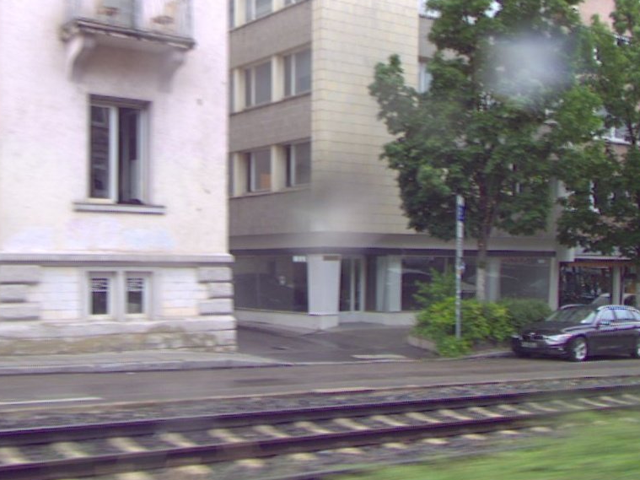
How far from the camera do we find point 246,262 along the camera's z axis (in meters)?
32.5

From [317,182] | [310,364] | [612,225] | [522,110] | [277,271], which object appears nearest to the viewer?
[310,364]

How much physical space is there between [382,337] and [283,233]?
18.8ft

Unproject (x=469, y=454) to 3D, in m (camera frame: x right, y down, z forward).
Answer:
(1.35, 1.91, 7.94)

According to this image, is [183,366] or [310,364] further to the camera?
[310,364]

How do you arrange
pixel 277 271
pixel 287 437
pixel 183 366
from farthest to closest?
pixel 277 271, pixel 183 366, pixel 287 437

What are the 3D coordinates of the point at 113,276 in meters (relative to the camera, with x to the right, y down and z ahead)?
(-4.55, 0.77, 17.86)

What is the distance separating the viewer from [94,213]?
17621mm

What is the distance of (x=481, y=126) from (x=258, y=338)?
8.29m

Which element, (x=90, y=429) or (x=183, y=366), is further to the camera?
(x=183, y=366)

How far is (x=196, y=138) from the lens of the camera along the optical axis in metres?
19.4

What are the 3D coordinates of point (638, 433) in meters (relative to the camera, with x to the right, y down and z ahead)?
(1.36, 0.81, 3.88)

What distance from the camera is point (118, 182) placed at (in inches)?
880

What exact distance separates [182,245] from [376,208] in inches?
400

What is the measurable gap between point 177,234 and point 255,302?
34.9 ft

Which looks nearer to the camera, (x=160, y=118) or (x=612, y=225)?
(x=160, y=118)

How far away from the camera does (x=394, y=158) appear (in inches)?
947

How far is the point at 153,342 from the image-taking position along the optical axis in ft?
60.1

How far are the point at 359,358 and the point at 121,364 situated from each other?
19.8ft

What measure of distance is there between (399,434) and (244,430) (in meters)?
1.72

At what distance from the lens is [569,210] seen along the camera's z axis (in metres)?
30.1

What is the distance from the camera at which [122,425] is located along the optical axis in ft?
29.1

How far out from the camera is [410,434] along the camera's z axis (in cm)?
937
